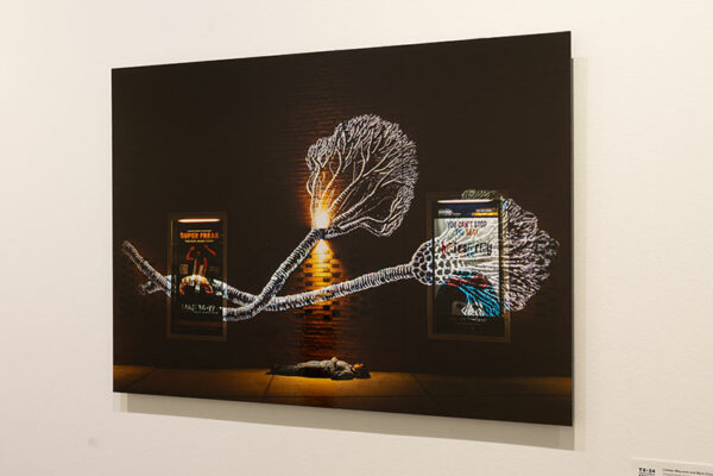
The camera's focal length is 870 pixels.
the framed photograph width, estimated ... 2.6 feet
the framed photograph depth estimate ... 4.9 feet
